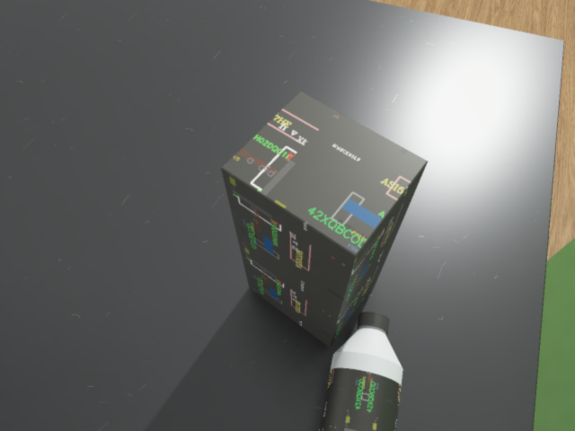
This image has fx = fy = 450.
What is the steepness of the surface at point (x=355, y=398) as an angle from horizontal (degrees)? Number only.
16
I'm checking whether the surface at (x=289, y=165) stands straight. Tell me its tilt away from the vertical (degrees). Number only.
90
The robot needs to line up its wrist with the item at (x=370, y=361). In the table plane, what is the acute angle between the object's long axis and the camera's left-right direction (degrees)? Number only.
76
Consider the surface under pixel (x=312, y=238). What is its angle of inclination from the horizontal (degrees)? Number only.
90
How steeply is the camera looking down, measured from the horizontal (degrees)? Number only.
60
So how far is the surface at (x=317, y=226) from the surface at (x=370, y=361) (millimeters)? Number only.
172
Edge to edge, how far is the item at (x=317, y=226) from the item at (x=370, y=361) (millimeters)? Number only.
7
